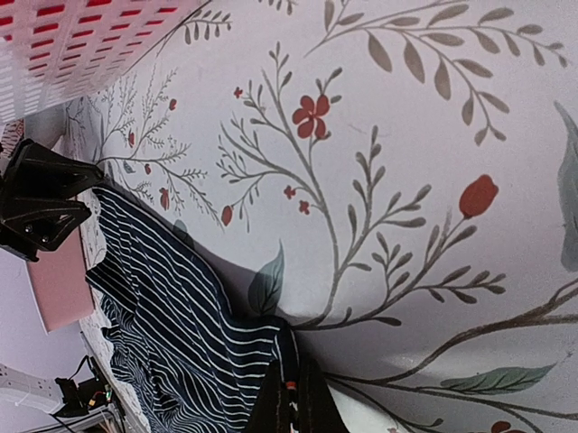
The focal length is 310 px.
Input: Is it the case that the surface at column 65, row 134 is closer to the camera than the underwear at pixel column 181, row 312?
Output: no
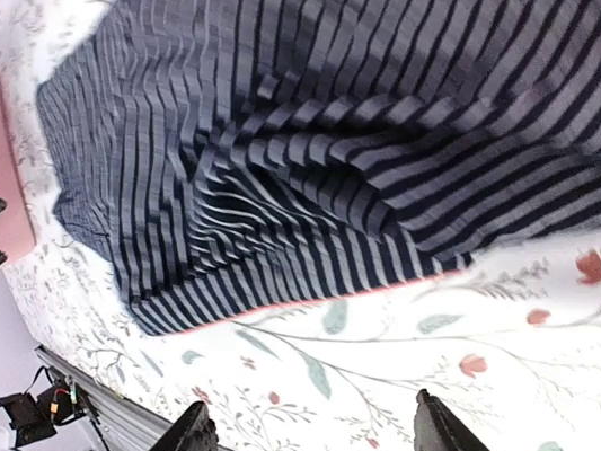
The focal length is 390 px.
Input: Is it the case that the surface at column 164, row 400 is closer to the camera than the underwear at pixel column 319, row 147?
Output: no
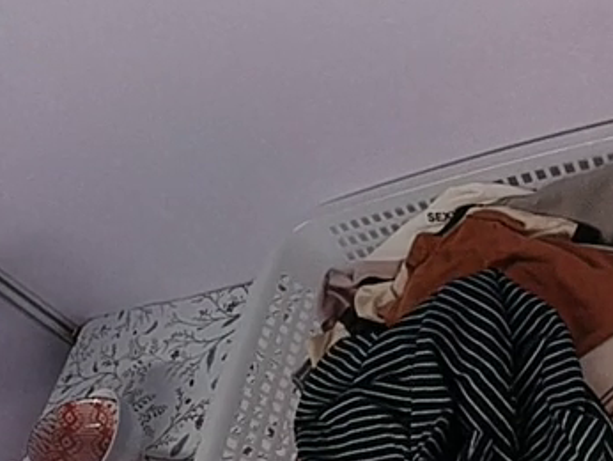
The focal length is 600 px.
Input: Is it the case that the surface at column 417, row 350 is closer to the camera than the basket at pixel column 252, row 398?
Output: yes
